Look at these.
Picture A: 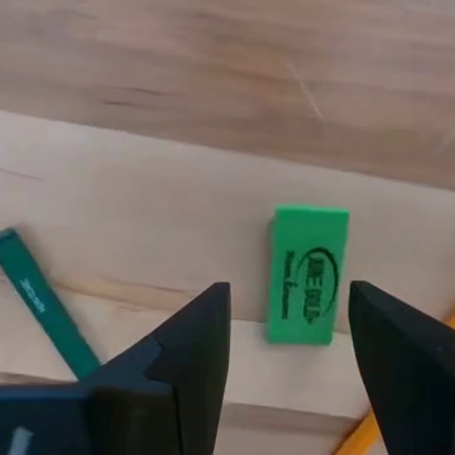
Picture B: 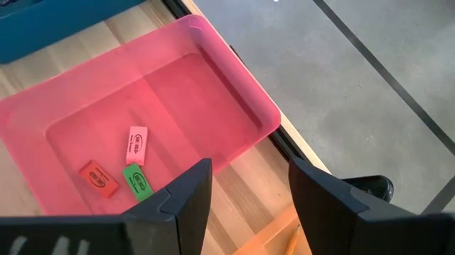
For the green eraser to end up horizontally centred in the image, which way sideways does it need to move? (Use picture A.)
Left
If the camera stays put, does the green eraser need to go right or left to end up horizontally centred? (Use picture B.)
Right
